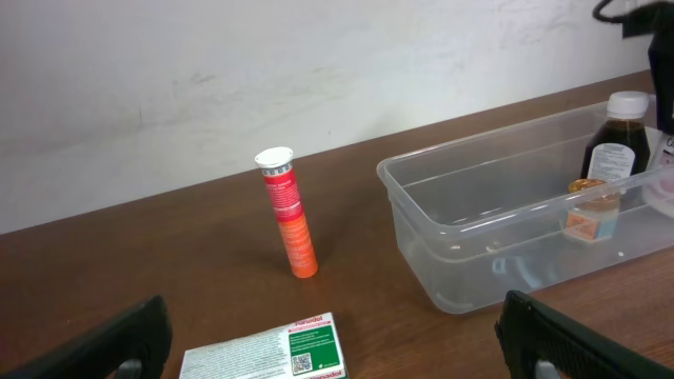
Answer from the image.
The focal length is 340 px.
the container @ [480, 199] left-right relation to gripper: right
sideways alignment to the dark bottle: right 28.7 cm
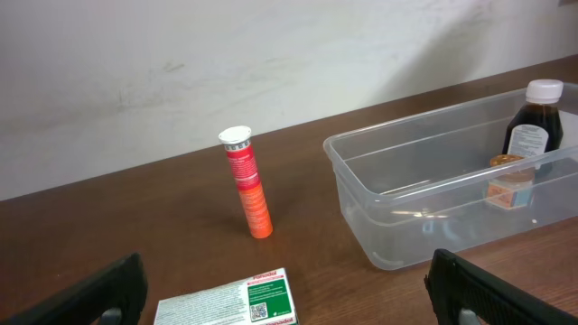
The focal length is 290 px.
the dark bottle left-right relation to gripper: right
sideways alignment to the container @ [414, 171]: right 16.3 cm
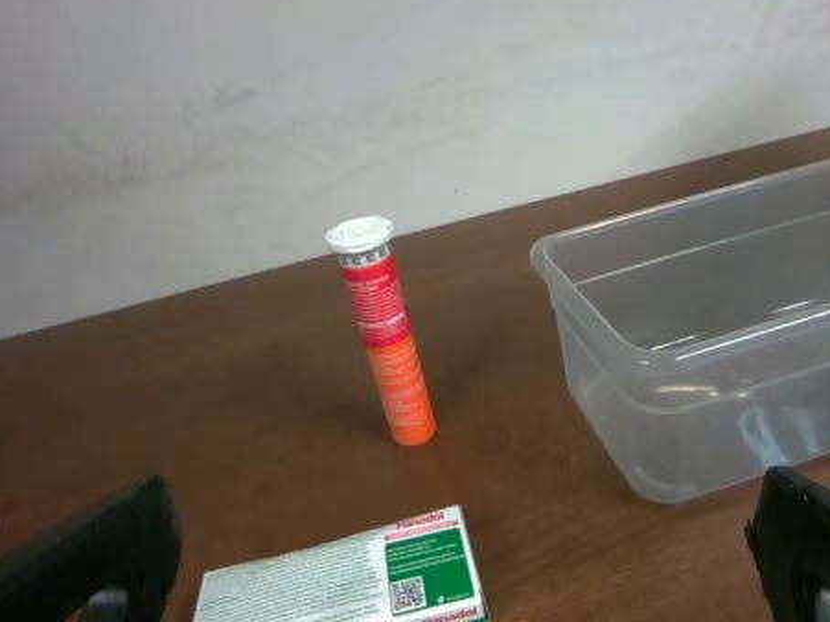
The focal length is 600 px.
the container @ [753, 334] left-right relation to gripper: right
